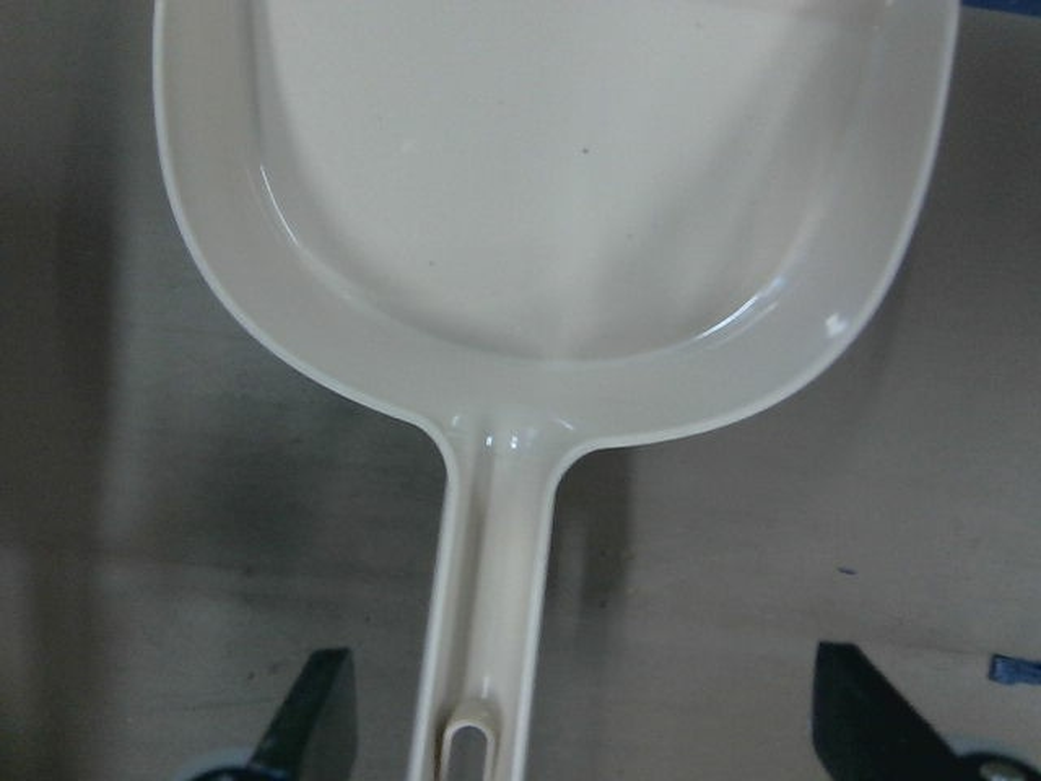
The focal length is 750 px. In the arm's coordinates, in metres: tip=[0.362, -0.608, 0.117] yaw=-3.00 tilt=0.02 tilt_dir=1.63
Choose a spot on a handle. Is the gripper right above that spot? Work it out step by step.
Handle: pixel (505, 471)
Where the gripper would land: (557, 509)
Gap right in the picture ~ -0.017 m
Gap up in the picture ~ 0.029 m
Picture right, in the arm's axes = (cos(yaw), sin(yaw)) = (cos(-3.00), sin(-3.00)) = (-0.990, -0.141)
Picture up, in the arm's axes = (-sin(yaw), cos(yaw)) = (0.141, -0.990)
Move = gap right * picture right + gap up * picture up = -0.017 * (-0.990, -0.141) + 0.029 * (0.141, -0.990) = (0.021, -0.026) m
Goal = tip + move = (0.362, -0.608) + (0.021, -0.026) = (0.383, -0.634) m
Length of the move = sqrt(0.021**2 + (-0.026)**2) = 0.033 m
Lined up (within 0.02 m)? 0.033 >= 0.02, so no
